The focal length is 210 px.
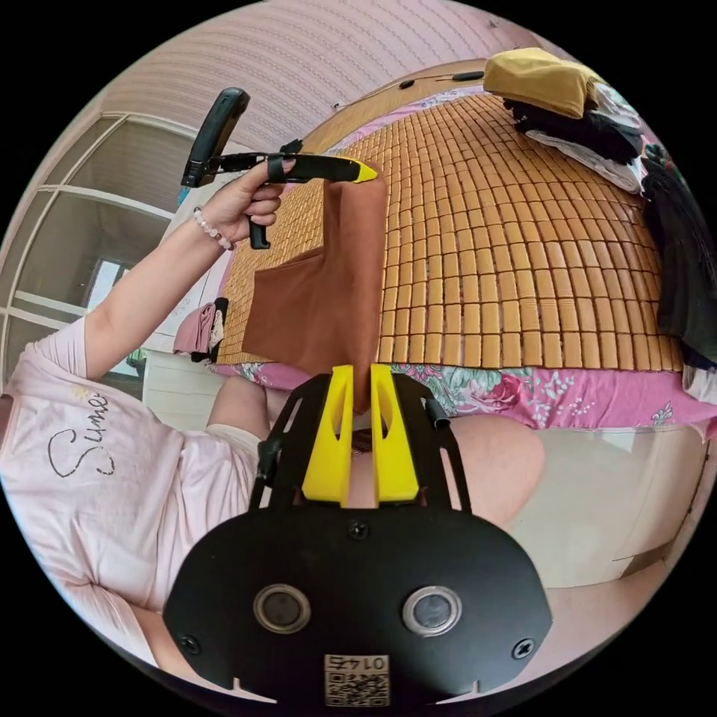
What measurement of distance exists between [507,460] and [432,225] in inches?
13.05

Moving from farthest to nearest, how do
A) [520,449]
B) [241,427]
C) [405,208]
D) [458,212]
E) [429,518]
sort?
[241,427] > [405,208] > [458,212] > [520,449] > [429,518]

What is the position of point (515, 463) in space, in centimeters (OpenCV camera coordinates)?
(15.4, 9.7, 15.9)

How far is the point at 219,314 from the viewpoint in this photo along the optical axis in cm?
87.4

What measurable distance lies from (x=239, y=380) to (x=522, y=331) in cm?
76.6

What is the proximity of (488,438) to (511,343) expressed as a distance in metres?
0.11

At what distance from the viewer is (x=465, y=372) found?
227 millimetres

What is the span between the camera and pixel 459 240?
24.4cm

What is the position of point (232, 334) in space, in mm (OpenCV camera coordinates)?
(-530, -125, 778)

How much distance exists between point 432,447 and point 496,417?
0.19 meters

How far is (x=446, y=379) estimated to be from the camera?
0.24 meters

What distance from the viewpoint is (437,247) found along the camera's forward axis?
0.27 m

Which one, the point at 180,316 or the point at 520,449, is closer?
the point at 520,449

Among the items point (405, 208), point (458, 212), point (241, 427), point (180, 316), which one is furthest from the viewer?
point (180, 316)

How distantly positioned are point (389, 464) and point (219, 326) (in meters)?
1.08

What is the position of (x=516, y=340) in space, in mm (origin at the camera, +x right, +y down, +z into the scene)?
(172, -27, 192)

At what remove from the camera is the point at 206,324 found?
32.53 inches

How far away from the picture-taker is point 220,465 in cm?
26.6

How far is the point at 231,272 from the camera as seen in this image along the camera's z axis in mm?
1064

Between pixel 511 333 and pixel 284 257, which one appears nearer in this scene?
pixel 511 333

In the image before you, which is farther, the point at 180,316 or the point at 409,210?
the point at 180,316

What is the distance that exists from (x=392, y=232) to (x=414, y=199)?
0.08 metres

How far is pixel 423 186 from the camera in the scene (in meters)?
0.30
